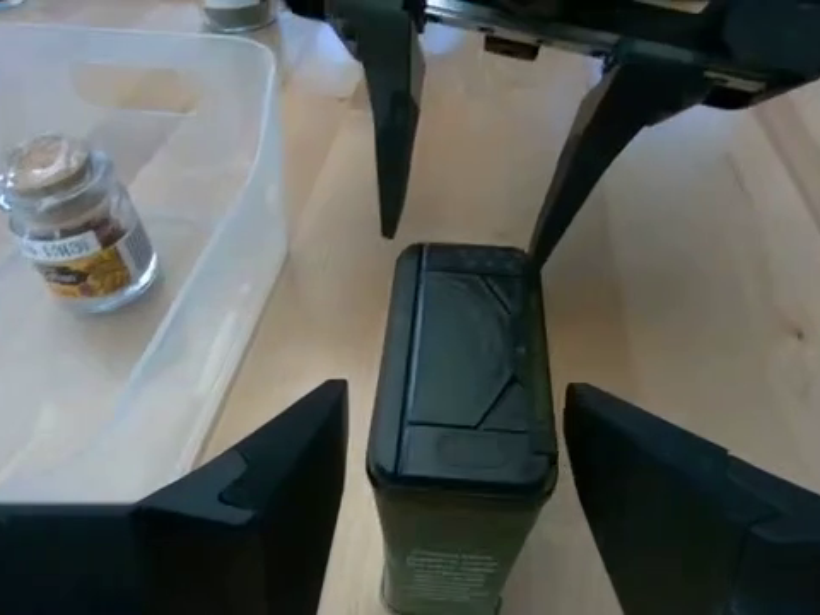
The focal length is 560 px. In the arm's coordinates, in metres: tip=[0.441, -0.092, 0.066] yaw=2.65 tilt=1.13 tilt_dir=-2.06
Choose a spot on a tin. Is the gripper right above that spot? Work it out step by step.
Tin: pixel (462, 386)
Spot straight below the gripper: (443, 409)
Offset right in the image ≈ 0.001 m
Offset up in the image ≈ -0.005 m (measured parallel to the ground, though from here the point appears above the landing spot)
Image right, in the arm's axes = (cos(yaw), sin(yaw)) = (cos(2.65), sin(2.65)) = (-0.882, 0.472)
Image up, in the arm's axes = (-sin(yaw), cos(yaw)) = (-0.472, -0.882)
Move = offset right × image right + offset up × image up = 0.001 × (-0.882, 0.472) + (-0.005) × (-0.472, -0.882) = (0.001, 0.005) m
Goal = tip + move = (0.441, -0.092) + (0.001, 0.005) = (0.442, -0.087) m
Distance to move = √(0.001² + 0.005²) = 0.005 m
Lined up (within 0.02 m)? 0.005 < 0.02, so yes
